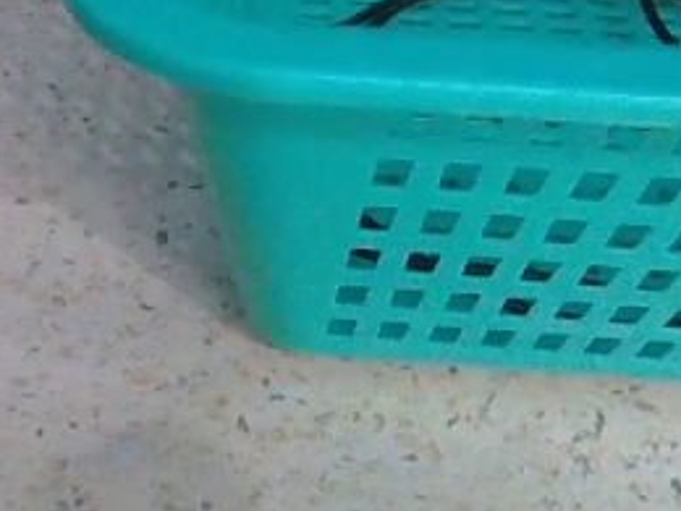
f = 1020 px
The distance between the lens and the spot at pixel 436,457 is 21.9 centimeters.
Checking the spot at pixel 567,3 against the spot at pixel 561,161, the farther from the camera turns out to be the spot at pixel 567,3.
Looking through the camera, the spot at pixel 574,331 is about 21.4 centimeters away.
Looking through the camera, the spot at pixel 582,334 is about 21.5 centimeters away.
When the spot at pixel 127,221 and the spot at pixel 386,158 are compared by distance to the camera, the closer is the spot at pixel 386,158.
Taking depth into account, the spot at pixel 561,161 and the spot at pixel 574,331 are 6.0 centimeters apart.
The Euclidean distance from the spot at pixel 436,457 to the spot at pixel 127,221 measures 9.4 centimeters.
